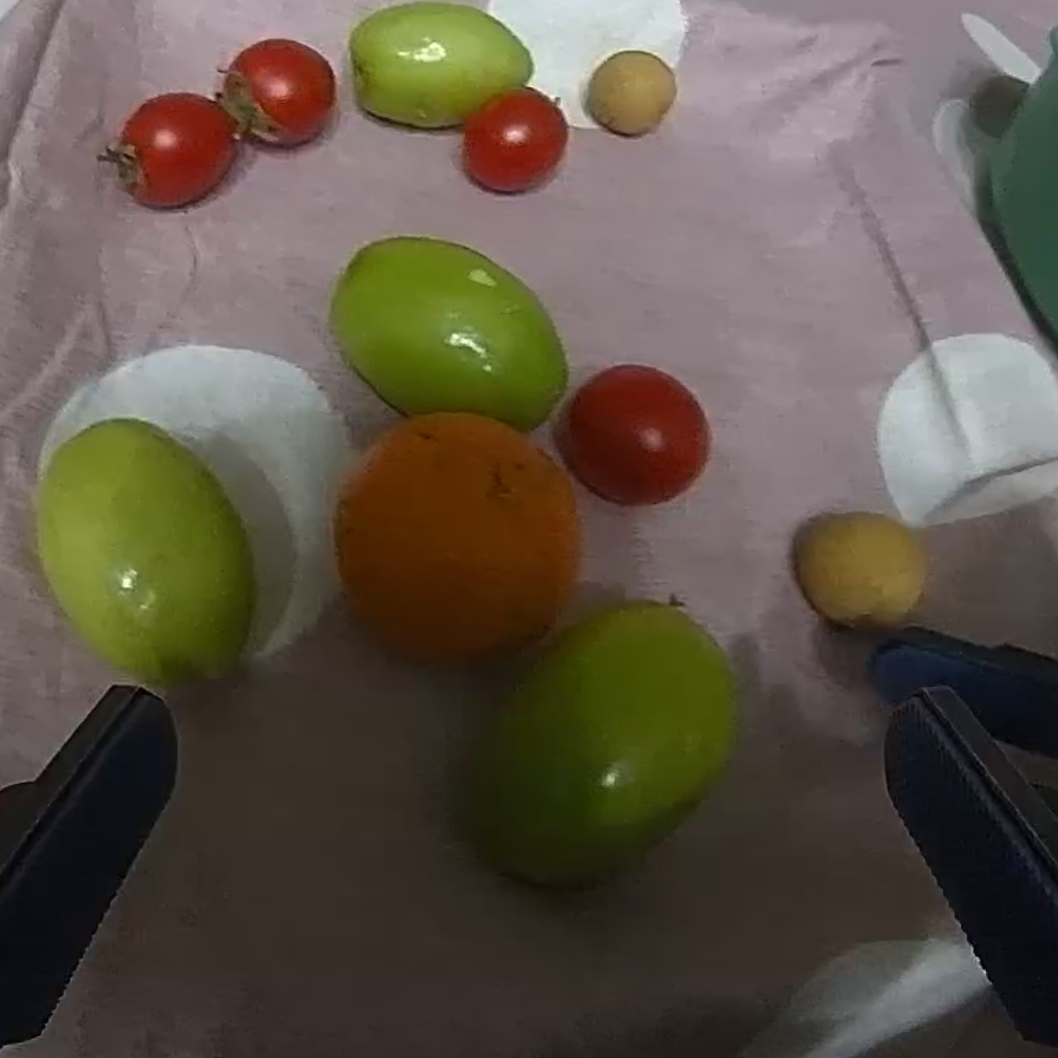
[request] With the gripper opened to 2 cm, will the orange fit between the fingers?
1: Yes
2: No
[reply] 2
